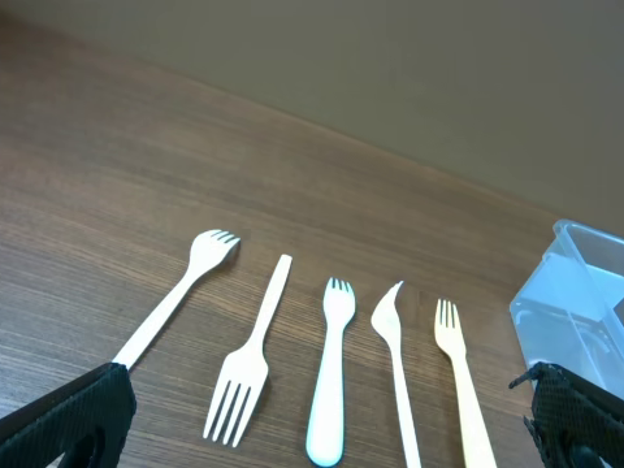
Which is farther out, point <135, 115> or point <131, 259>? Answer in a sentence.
Point <135, 115> is further away.

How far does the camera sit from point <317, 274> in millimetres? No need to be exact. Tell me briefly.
364 millimeters.

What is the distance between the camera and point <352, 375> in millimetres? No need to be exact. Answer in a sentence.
Point <352, 375> sits about 294 millimeters away.

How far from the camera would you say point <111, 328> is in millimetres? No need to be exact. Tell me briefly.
272 millimeters, roughly.

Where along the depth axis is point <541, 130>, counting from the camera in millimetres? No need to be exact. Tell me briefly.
Close to 557 millimeters.

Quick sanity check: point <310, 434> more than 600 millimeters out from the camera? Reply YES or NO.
NO

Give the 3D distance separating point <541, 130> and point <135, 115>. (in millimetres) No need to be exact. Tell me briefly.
Just about 518 millimeters.

